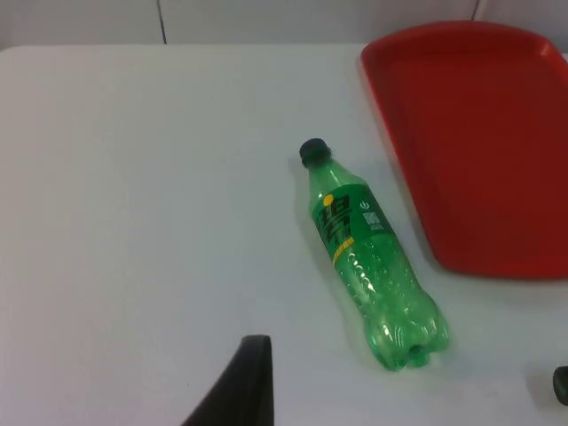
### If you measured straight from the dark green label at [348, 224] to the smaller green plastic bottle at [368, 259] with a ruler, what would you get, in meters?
Approximately 0.035m.

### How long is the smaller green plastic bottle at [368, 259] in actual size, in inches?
I'd say 9.5in.

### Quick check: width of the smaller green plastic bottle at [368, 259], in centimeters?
The smaller green plastic bottle at [368, 259]: about 5.9cm.

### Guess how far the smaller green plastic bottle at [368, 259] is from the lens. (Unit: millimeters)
Approximately 446mm.

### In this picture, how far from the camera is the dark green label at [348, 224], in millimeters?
461mm.

